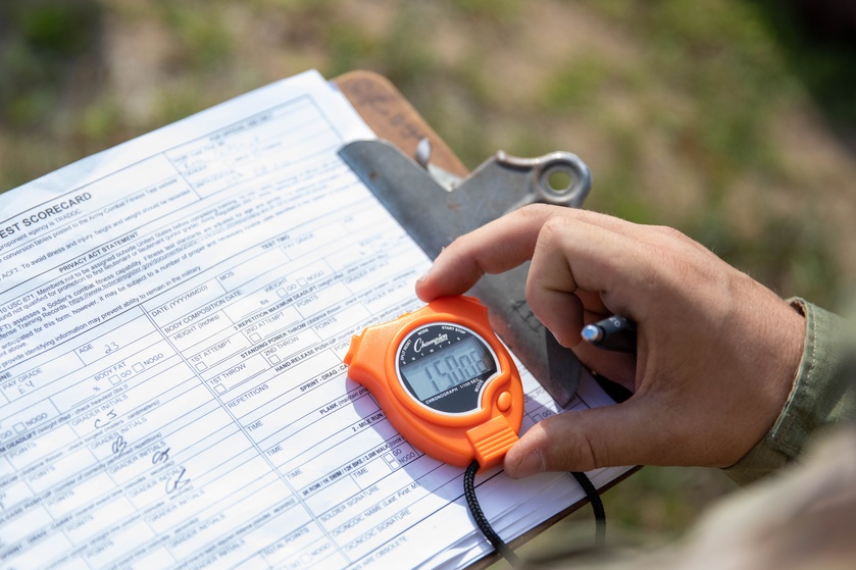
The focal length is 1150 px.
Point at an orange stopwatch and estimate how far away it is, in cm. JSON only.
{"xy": [444, 381], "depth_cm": 45.6}
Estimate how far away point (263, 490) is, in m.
0.42
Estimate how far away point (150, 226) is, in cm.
48.5
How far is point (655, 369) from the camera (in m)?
0.45
